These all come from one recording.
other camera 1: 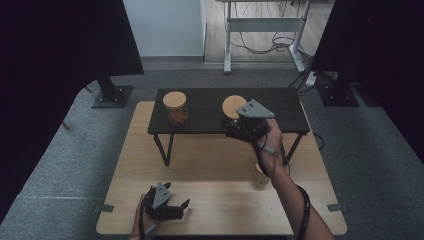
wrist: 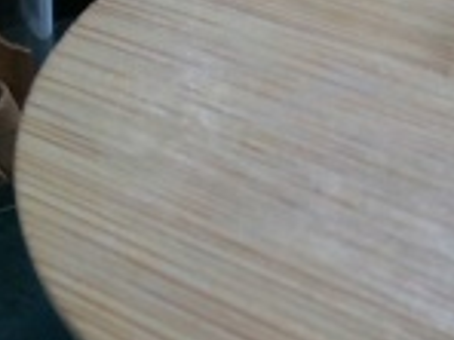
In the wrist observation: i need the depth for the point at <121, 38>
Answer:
Roughly 5.6 centimeters
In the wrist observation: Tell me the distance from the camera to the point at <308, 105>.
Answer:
Roughly 4.9 centimeters
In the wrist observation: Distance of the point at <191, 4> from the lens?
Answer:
Roughly 5.9 centimeters
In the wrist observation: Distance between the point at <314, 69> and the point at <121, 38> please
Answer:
Roughly 1.6 centimeters
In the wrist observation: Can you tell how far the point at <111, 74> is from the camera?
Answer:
Roughly 5.3 centimeters
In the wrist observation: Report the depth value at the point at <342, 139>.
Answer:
Roughly 4.7 centimeters
